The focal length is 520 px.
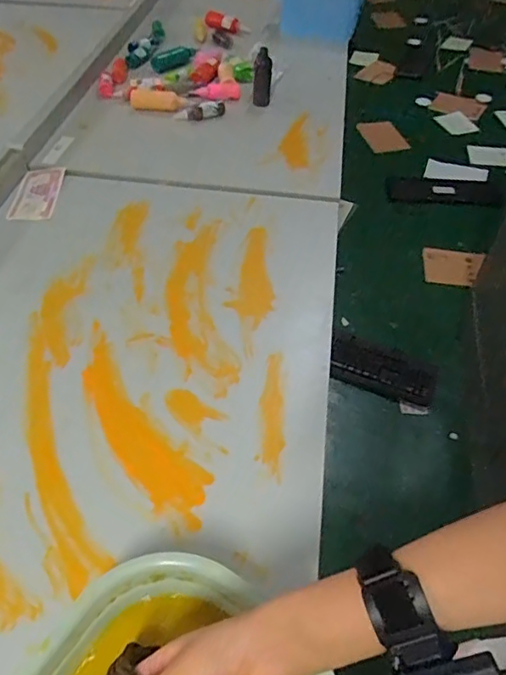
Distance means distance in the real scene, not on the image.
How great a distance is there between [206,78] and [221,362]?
0.82 meters

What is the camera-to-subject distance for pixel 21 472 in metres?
0.59

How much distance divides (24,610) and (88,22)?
1.62m

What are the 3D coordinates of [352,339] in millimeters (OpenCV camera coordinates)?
(314, 5, 1651)

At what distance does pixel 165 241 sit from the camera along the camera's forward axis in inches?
34.07

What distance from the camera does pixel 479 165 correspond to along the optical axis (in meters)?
2.47

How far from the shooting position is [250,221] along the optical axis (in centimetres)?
92.5

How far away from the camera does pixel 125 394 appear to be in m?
0.67

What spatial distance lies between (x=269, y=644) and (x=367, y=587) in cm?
7.1

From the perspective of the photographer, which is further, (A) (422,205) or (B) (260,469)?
(A) (422,205)

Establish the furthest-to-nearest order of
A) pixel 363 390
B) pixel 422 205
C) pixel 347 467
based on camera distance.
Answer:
pixel 422 205 → pixel 363 390 → pixel 347 467

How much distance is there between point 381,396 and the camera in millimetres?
1542

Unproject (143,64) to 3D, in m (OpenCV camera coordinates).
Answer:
(-0.270, -0.672, 1.281)

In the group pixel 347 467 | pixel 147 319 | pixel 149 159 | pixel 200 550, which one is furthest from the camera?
pixel 347 467

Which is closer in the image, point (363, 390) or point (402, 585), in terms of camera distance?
point (402, 585)

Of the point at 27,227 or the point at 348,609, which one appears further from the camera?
the point at 27,227

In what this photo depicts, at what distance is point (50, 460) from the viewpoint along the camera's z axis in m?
0.60

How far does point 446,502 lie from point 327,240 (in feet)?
2.70

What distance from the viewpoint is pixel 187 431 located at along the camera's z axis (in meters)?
0.64

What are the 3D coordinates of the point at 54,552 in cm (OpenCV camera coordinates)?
(-20.3, 22.0, 53.4)

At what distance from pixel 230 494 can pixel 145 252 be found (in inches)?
17.23

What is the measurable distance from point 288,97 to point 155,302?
799 mm

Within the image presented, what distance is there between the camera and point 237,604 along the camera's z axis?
1.496ft
